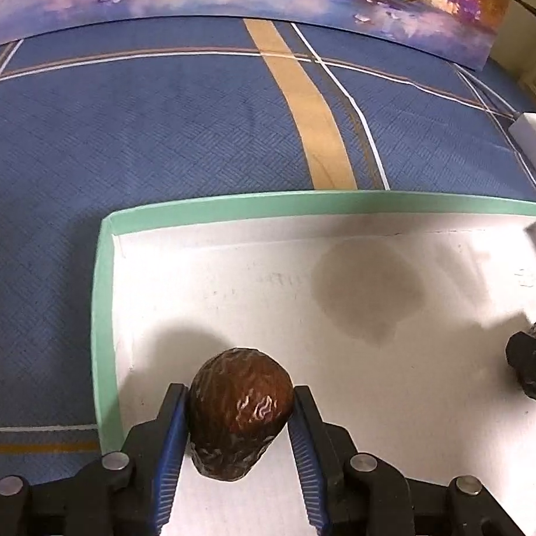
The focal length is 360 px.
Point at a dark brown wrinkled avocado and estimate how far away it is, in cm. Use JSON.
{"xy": [240, 393], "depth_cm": 9.7}
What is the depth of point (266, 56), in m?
0.210
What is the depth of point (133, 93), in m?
0.180
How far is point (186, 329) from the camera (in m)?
0.137
